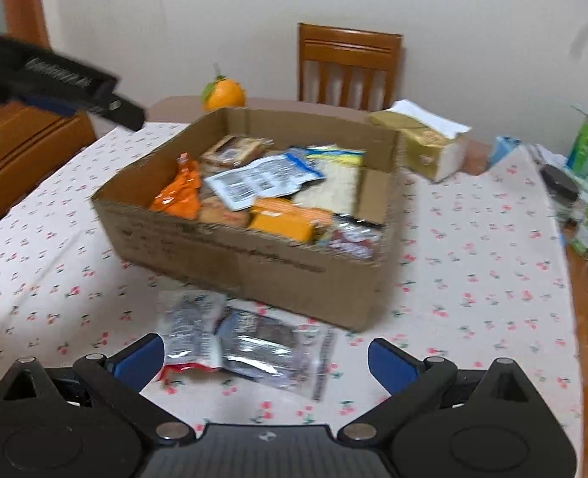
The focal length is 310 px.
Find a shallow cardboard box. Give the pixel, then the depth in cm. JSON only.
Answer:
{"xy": [236, 267], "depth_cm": 23.0}

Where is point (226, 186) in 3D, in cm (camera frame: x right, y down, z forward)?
(-6.7, -5.3, 31.2)

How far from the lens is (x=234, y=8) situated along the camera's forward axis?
41.02 inches

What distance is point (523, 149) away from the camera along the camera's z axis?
1.130 feet

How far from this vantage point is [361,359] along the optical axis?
224 mm

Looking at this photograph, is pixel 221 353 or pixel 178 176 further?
pixel 178 176

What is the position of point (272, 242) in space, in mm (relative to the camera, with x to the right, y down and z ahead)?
(-13, 2, 201)

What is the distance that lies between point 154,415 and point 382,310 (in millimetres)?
228

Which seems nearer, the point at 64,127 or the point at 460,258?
the point at 460,258

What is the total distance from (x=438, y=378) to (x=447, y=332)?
19.2 centimetres

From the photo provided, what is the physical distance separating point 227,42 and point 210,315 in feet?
4.29

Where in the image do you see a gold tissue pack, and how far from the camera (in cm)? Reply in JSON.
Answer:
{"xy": [427, 143], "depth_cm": 38.6}

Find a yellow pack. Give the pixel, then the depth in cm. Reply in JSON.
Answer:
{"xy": [282, 220], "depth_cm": 26.4}

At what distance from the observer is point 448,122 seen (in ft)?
1.44

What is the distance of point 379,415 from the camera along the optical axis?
0.199 ft

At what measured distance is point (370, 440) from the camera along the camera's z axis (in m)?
0.05

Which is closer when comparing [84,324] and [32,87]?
[32,87]

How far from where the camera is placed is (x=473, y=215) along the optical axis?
0.36 metres

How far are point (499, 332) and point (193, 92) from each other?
1.53 m

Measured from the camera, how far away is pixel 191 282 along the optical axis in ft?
0.88
